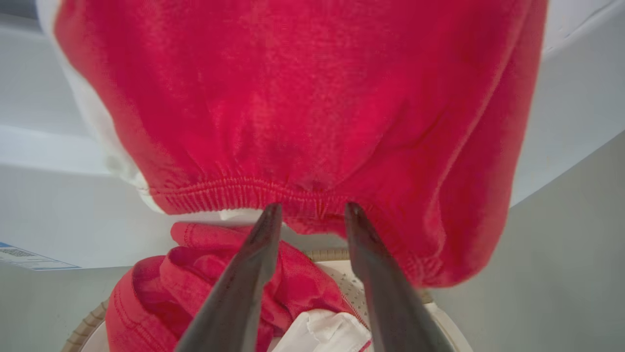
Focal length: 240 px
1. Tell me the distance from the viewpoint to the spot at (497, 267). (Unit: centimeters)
Approximately 33.4 cm.
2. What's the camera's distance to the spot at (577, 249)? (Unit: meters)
Approximately 0.351 m.
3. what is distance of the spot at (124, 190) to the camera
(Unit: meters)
Approximately 0.151 m.
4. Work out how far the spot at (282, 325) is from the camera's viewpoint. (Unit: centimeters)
Approximately 19.6 cm.
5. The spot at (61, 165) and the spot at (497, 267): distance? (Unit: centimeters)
Approximately 48.3 cm.
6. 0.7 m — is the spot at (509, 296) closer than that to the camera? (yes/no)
Yes.
